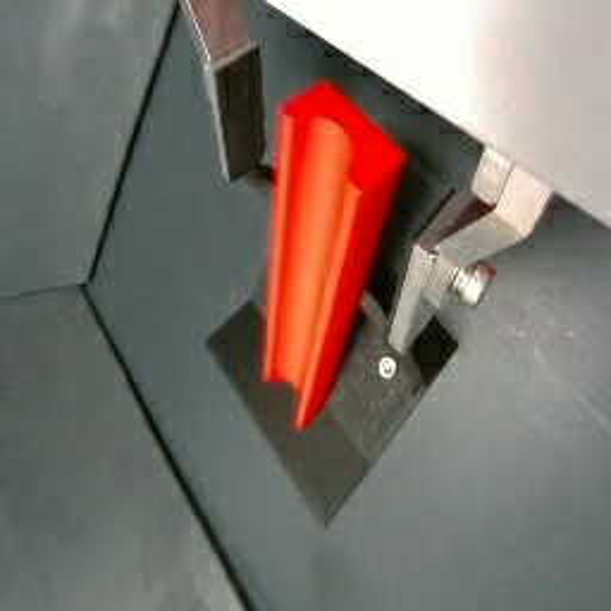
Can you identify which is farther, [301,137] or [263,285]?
[263,285]

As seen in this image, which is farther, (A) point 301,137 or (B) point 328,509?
(B) point 328,509

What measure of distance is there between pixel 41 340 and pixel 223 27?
0.37 metres

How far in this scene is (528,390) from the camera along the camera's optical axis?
0.619 feet

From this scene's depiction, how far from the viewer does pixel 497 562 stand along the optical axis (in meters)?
0.20

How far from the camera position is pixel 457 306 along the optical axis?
20.5 cm

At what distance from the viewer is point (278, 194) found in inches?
5.67

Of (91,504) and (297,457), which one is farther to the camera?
(91,504)

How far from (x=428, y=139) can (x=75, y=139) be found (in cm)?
30.0

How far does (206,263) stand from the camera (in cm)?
30.3

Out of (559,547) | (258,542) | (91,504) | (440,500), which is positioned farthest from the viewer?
(91,504)

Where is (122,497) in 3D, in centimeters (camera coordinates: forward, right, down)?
(32.2, -15.3, 12.6)

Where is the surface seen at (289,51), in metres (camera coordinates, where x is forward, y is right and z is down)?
(0.249, -0.006, -0.129)

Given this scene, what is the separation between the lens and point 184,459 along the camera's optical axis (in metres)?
0.33

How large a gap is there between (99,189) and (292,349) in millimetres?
246

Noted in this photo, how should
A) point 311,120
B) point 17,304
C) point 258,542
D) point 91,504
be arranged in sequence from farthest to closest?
1. point 17,304
2. point 91,504
3. point 258,542
4. point 311,120

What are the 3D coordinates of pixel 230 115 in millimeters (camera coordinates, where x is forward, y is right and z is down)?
(128, -24, -49)

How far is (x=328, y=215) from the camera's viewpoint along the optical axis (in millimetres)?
146

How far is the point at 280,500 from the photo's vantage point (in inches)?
10.96

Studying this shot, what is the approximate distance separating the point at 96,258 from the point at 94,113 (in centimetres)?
11.5

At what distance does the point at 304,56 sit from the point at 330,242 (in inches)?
5.49

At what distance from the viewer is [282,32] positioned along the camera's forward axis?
0.25 metres

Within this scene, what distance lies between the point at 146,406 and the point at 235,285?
0.481 feet
